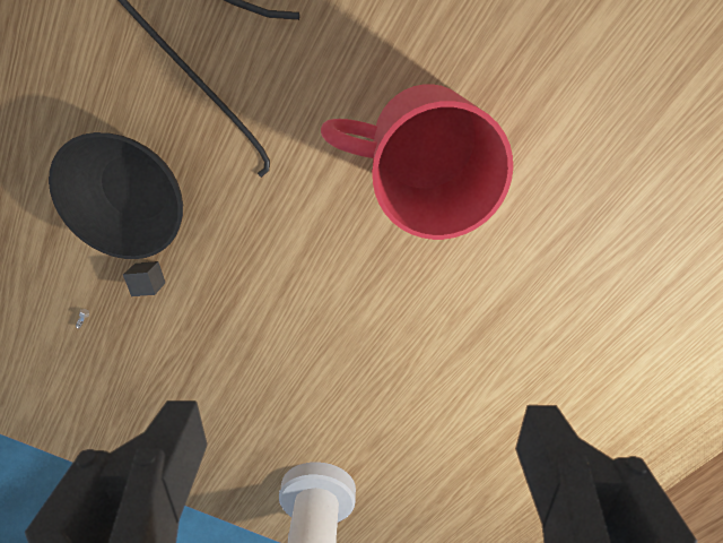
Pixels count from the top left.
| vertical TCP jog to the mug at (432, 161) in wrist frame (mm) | 6 up |
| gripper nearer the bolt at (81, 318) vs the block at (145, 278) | block |
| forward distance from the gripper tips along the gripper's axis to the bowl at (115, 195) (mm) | 262 |
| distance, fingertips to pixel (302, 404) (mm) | 365 |
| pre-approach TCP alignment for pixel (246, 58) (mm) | 87 to the left, 79 up |
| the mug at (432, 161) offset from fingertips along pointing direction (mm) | 258 |
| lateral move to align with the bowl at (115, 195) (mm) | 209 to the left |
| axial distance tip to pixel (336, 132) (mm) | 183 |
